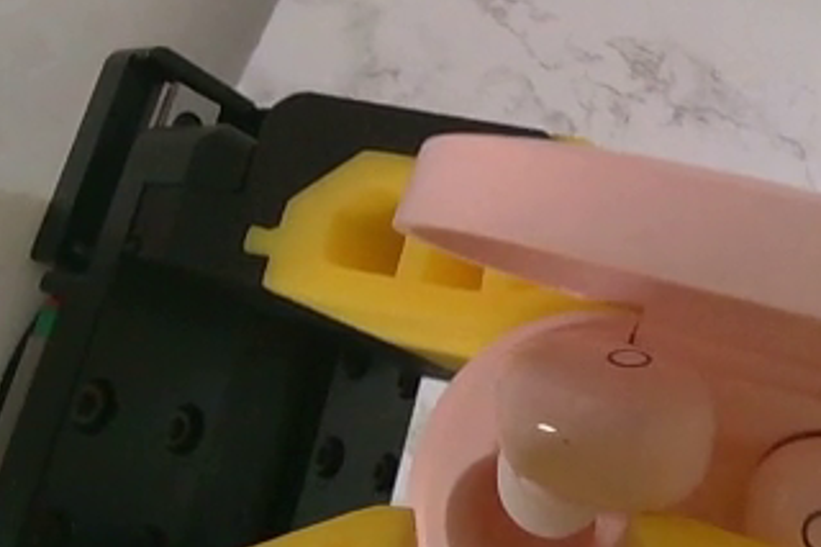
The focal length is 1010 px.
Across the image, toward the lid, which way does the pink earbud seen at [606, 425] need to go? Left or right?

right

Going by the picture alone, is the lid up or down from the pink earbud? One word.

up

